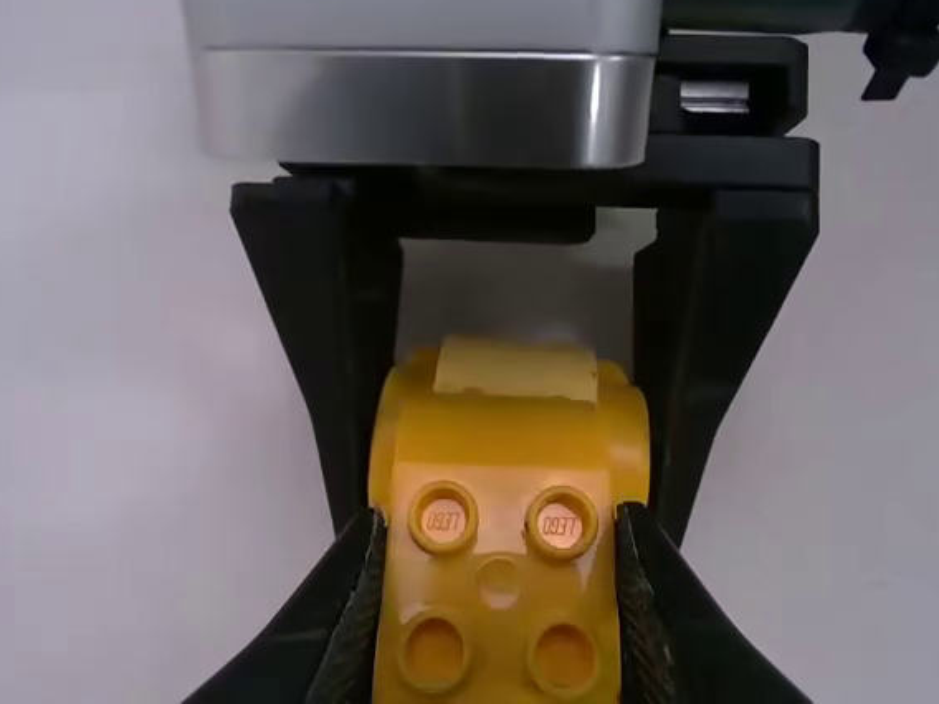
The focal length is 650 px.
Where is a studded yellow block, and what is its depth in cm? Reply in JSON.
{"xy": [510, 448], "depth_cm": 9.5}
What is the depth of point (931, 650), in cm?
13.8
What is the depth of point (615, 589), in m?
0.09
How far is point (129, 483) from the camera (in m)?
0.16
